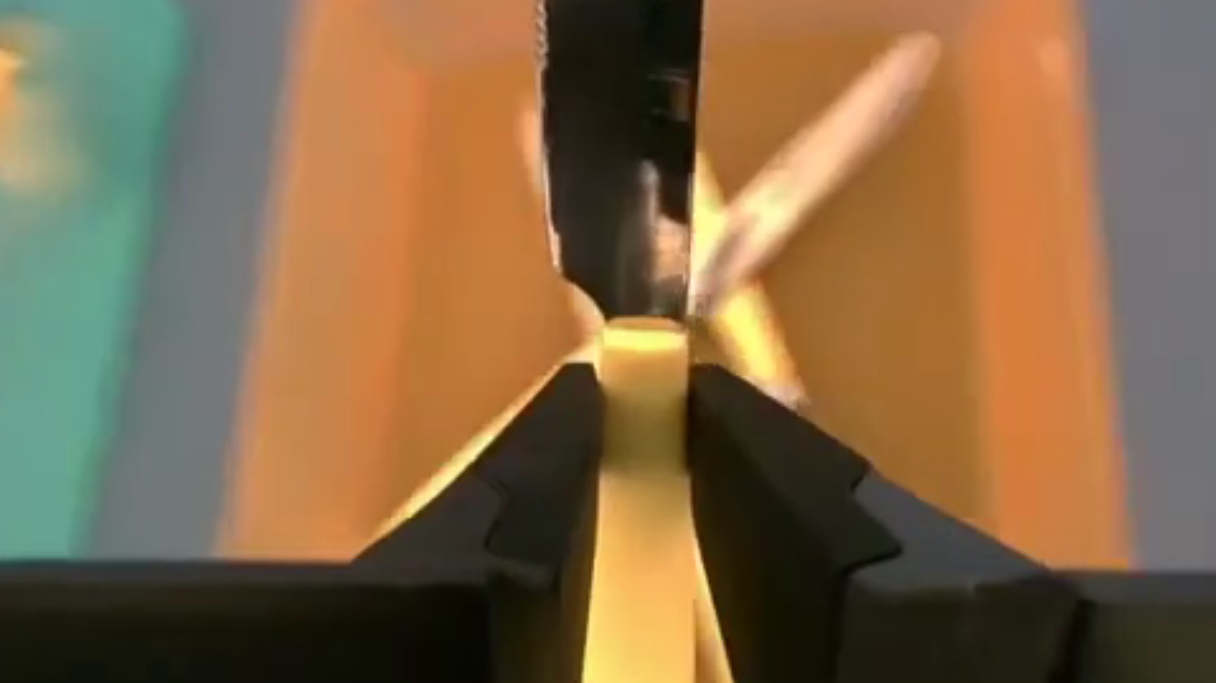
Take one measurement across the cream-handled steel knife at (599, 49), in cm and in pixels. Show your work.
True size ~ 1.7 cm
Endpoints: (541, 47), (699, 55)
Apparent size = sqrt((699 - 541)**2 + (55 - 47)**2) = 158 px
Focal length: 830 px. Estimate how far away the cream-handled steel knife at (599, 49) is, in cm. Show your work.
Depth = focal length * true size / apparent size = 830 * 1.7 / 158 = 8.9 cm
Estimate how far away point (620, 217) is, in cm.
9.7
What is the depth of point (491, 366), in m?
0.253
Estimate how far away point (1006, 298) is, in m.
0.221
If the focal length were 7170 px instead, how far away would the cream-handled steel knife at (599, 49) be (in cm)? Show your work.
Depth = focal length * true size / apparent size = 7170 * 1.7 / 158 = 77.1 cm
